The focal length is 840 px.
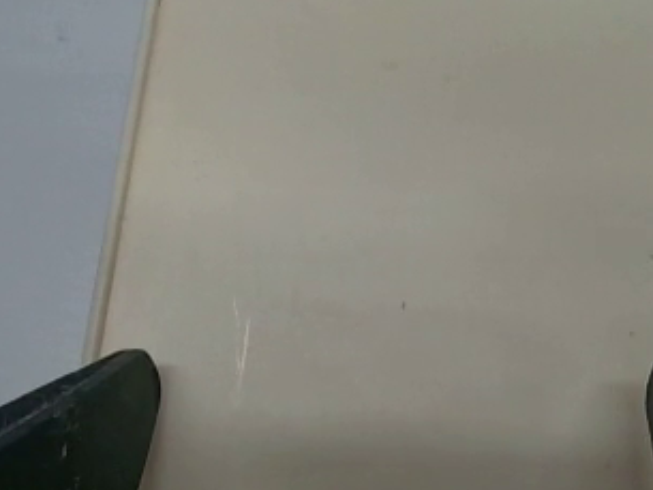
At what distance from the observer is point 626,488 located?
0.494ft

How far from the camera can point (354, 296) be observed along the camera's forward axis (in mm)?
162

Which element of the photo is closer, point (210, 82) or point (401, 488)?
point (401, 488)

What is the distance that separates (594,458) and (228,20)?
0.379 ft

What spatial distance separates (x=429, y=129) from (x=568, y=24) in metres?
0.039

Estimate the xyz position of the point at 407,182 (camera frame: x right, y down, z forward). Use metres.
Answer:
(0.017, -0.012, 0.169)

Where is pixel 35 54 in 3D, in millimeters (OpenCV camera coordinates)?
(-141, -93, 432)

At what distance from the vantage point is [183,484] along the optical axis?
0.153 metres

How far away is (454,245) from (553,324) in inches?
0.98

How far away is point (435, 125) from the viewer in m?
0.173

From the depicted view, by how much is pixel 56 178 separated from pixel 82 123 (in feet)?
0.098

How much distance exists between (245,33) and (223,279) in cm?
5.3

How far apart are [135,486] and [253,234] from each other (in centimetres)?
5.2

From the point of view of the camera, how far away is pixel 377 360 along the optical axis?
0.159m

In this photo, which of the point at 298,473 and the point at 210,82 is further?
the point at 210,82

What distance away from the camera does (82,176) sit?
1.366 ft

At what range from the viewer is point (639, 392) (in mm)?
156

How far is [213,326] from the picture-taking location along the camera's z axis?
161 millimetres

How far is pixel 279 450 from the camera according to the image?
155 millimetres

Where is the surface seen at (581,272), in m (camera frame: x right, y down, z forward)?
(0.051, 0.006, 0.163)
